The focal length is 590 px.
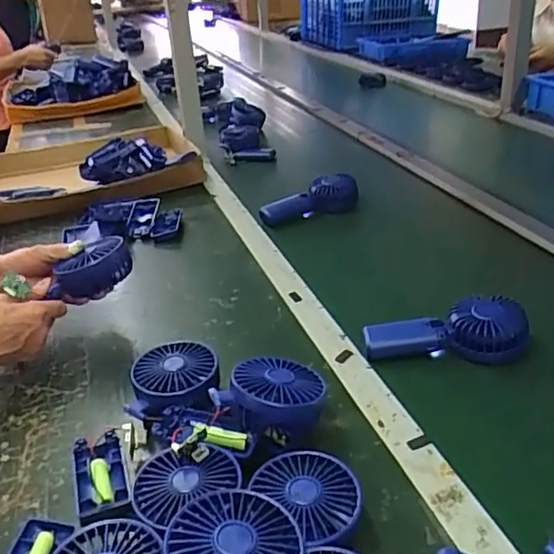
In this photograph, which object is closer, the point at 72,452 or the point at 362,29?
the point at 72,452

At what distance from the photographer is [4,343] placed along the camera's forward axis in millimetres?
622

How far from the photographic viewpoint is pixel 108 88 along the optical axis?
5.511ft

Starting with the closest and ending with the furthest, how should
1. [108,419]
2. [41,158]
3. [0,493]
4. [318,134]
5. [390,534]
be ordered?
1. [390,534]
2. [0,493]
3. [108,419]
4. [41,158]
5. [318,134]

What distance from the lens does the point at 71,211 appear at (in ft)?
3.403

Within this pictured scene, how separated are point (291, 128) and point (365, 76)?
0.496 m

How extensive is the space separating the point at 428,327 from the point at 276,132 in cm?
101.1

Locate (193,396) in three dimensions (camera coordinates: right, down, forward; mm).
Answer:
(-80, 115, 567)

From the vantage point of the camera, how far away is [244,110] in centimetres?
150.2

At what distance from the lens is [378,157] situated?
4.112ft

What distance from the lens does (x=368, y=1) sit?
89.48 inches

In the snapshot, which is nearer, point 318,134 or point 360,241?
point 360,241

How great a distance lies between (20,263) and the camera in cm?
70.3

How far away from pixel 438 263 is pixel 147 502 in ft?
2.358

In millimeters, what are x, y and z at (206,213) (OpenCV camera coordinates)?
(-126, -112, 1046)

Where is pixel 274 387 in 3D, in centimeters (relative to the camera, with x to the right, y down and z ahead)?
(-0.2, 9.9, 53.0)

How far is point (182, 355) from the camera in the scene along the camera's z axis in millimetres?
611

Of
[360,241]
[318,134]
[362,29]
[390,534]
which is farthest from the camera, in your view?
[362,29]

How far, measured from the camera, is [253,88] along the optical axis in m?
1.896

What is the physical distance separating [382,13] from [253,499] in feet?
7.438

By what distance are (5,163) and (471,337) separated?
1.023 meters

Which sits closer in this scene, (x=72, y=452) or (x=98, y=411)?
(x=72, y=452)

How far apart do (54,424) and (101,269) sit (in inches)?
7.06
